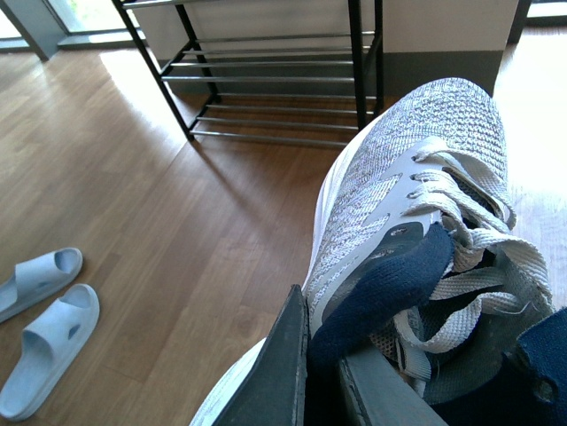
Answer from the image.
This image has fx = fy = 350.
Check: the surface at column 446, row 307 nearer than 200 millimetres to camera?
Yes
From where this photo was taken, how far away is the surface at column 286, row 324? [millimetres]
78 millimetres
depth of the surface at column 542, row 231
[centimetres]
61.2 centimetres
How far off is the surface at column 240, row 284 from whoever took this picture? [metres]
0.703 metres
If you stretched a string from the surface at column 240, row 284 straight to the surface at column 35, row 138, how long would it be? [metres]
1.083 metres
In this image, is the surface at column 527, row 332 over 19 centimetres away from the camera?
No
